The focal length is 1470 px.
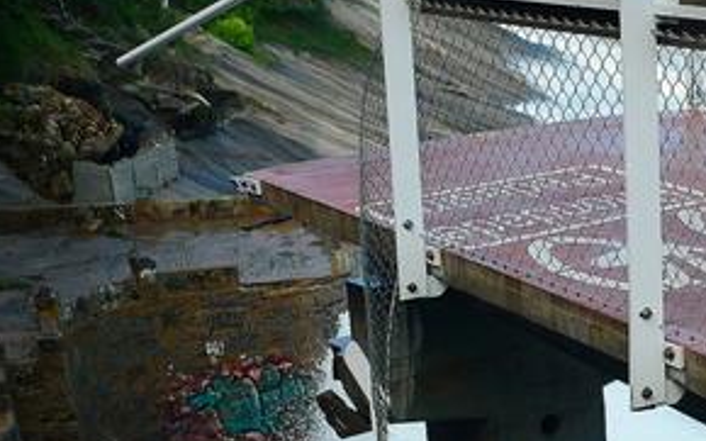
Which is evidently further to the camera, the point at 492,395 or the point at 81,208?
the point at 81,208

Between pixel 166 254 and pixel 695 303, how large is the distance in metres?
15.3

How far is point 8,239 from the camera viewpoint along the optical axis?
796 inches

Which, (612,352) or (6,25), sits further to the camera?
(6,25)

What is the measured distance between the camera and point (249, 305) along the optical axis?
59.9 ft

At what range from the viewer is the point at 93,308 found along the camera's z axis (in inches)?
684

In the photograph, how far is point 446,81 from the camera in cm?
596

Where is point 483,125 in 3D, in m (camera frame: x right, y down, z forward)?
(0.64, -0.46, 7.24)

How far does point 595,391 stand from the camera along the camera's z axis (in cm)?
743

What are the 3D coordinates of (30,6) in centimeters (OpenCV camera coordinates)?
(-600, -398, 2834)

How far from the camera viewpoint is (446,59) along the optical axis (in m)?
5.93

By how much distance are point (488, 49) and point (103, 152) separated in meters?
18.0

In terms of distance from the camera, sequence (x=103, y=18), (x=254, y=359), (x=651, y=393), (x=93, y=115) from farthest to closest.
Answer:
(x=103, y=18) > (x=93, y=115) > (x=254, y=359) > (x=651, y=393)

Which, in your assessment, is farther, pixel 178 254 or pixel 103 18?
pixel 103 18

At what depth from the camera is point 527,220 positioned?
5822 millimetres

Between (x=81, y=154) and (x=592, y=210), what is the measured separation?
18.1m

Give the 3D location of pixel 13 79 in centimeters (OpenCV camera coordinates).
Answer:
(-579, -240, 2589)

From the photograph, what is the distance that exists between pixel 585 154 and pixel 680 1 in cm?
281

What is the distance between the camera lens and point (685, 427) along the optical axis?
2048 cm

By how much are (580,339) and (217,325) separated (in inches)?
538

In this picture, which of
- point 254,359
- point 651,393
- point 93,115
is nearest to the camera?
point 651,393

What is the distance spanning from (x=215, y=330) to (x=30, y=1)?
492 inches

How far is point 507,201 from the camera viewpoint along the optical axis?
6.14m
